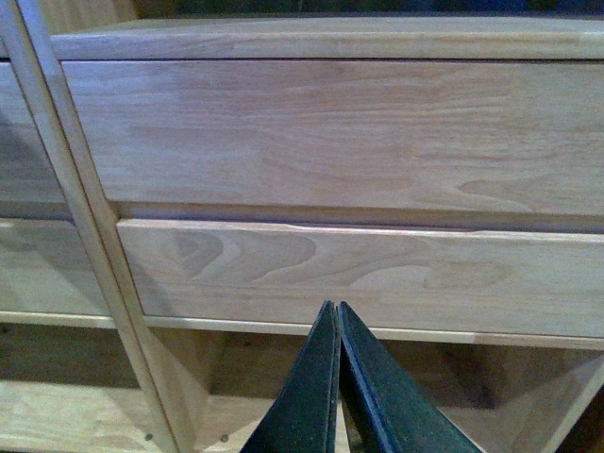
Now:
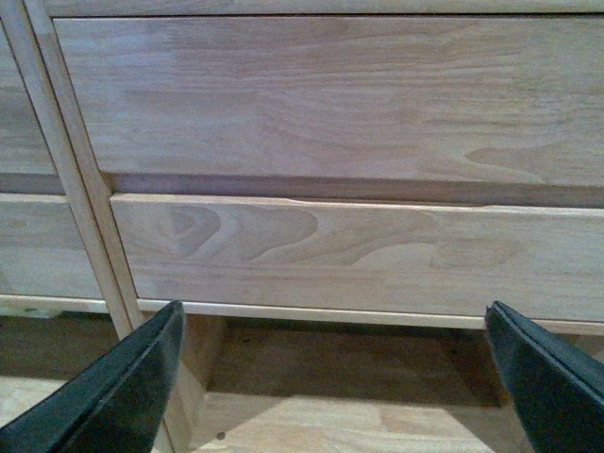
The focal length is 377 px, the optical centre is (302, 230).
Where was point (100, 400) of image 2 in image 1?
on the gripper
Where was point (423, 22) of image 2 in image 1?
[415, 66]
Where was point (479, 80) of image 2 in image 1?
[470, 119]
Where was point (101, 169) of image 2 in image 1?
[108, 198]
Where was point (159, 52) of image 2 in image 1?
[162, 92]
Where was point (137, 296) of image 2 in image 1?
[143, 314]
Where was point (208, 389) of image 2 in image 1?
[210, 393]
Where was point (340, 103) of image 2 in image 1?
[336, 139]
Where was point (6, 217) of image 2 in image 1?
[16, 241]
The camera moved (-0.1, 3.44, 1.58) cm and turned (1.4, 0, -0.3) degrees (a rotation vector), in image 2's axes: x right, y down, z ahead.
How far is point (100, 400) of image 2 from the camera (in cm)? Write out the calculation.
Same point in image 1: it moves with the camera, so can't triangulate
Estimated depth ~ 6.5 cm
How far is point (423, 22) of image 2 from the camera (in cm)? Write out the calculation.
Same point in image 1: (415, 66)
Lens distortion: small
With the camera's turn undone = (415, 66) rotated by (-1.4, 0, 0.3) degrees = (415, 77)
Shift in y = 77 - 22 = 55 px
Pixels from centre = 77 - 230 = -153 px
Depth = (focal length * move down - pixels from centre * move ahead) / shift = (377 * 3.44 - (-153) * 1.58) / 55 = (1296.88 - (-241.74)) / 55 = 1538.62 / 55 = 28.0 cm
